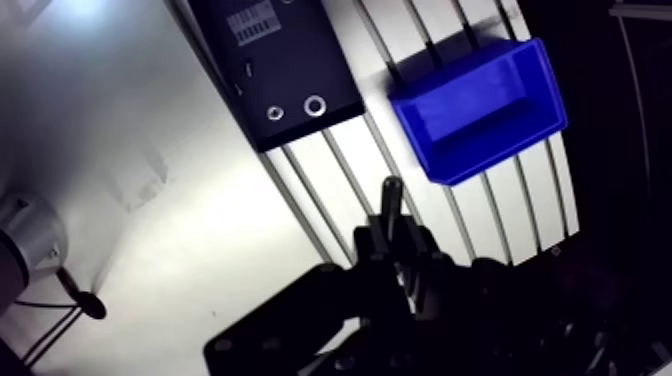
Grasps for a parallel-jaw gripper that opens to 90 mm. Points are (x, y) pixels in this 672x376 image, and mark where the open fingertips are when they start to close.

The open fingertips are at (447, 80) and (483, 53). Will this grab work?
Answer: No

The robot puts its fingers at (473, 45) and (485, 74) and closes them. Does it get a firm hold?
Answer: Yes

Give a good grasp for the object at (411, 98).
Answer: [[463, 45], [480, 82]]

